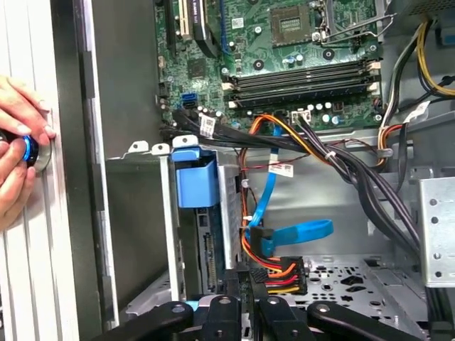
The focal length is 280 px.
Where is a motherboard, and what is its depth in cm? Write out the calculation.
Position in the image: (239, 60)
Edge pixels: (158, 65), (379, 65)
Span in the image = 379 - 158 = 221 px
True span: about 24.0 cm
Depth = focal length * true span / span in the image = 280 * 24.0 / 221 = 30.4 cm
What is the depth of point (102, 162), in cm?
19.0
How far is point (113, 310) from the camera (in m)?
0.191
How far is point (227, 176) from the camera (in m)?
0.213
